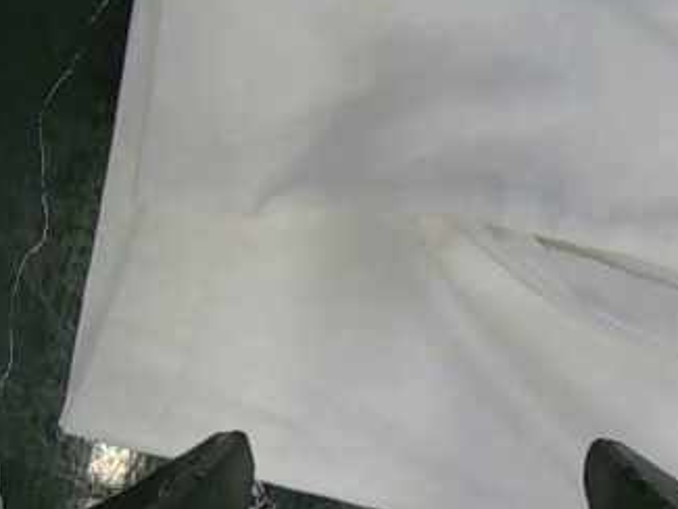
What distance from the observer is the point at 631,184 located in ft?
0.855

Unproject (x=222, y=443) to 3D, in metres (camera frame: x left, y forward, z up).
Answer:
(0.019, 0.135, -0.031)

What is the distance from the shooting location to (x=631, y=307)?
10.30 inches

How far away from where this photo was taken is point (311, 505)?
276 mm

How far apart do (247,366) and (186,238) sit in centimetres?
4.4

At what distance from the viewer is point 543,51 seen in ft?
0.844

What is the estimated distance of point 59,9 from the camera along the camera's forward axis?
0.843ft

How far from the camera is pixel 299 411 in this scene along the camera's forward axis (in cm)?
26.6

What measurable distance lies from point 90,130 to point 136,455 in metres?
0.105

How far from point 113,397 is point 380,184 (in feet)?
0.354

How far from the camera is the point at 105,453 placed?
0.273 metres

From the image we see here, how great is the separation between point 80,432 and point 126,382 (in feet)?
0.068

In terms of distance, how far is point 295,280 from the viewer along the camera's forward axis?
0.264 metres

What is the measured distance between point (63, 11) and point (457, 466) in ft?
0.612

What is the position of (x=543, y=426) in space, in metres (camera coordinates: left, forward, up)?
(-0.070, 0.271, -0.059)

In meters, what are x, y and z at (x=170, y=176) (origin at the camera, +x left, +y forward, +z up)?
(0.050, 0.257, 0.023)

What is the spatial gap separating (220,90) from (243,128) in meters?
0.013

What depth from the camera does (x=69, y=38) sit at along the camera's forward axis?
258 mm
